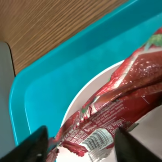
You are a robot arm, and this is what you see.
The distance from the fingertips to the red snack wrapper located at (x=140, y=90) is 4.7 cm.
